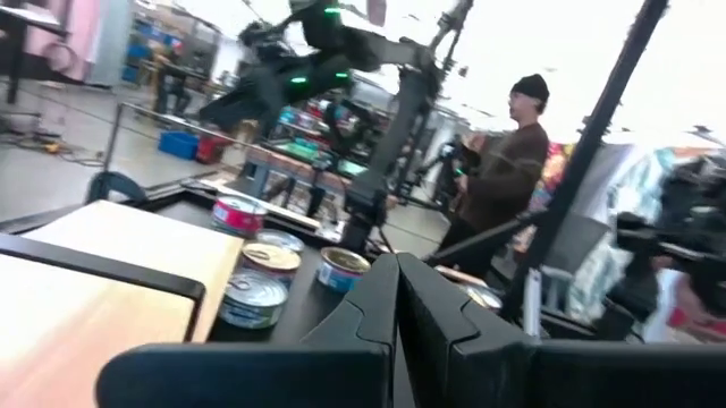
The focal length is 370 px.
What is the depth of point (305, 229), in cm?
80.6
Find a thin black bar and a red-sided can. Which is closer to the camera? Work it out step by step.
Thin black bar: at (581, 159), depth ≈ 72.9 cm
Red-sided can: at (238, 211), depth ≈ 61.3 cm
Compare the depths: 61.3 < 72.9
Closer to the camera: red-sided can
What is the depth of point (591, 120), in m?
0.718
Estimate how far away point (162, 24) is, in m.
4.333
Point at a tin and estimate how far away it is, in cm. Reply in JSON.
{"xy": [255, 295], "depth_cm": 43.5}
